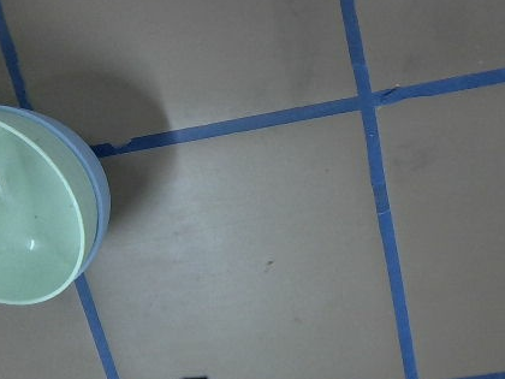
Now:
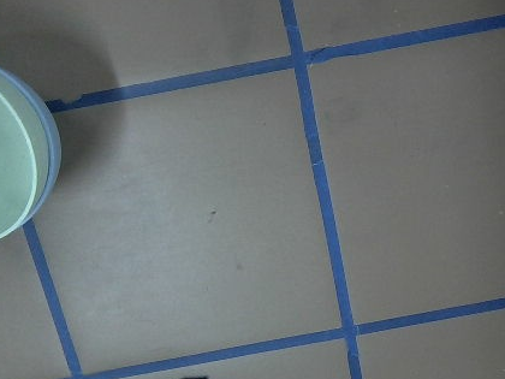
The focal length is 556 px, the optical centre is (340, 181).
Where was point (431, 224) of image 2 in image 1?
out of view
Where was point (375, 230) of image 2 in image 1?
[446, 285]
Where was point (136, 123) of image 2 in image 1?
[189, 168]
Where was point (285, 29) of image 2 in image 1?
[351, 67]
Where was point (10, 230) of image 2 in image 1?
[61, 289]
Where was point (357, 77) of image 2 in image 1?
[431, 120]
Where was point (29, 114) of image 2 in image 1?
[76, 171]
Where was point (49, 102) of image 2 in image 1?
[97, 147]
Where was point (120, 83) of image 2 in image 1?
[173, 126]
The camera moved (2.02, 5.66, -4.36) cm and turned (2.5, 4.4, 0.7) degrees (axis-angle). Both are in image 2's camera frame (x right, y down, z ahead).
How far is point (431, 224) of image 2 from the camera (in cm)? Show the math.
Same point in image 1: out of view, so can't triangulate
Depth ≈ 47.5 cm
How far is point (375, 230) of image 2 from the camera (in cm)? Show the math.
Same point in image 1: (446, 285)
Lens distortion: small
With the camera's turn undone = (446, 285) rotated by (-2.5, -4.4, -0.7) degrees = (404, 308)
Disparity in y = 308 - 230 = 78 px
Pixels from centre = 308 - 181 = 127 px
Depth = (focal length · move down - pixels from centre · move ahead) / disparity = (556 · 5.66 - 127 · (-4.36)) / 78 = (3146.96 - (-553.72)) / 78 = 3700.68 / 78 = 47.4 cm
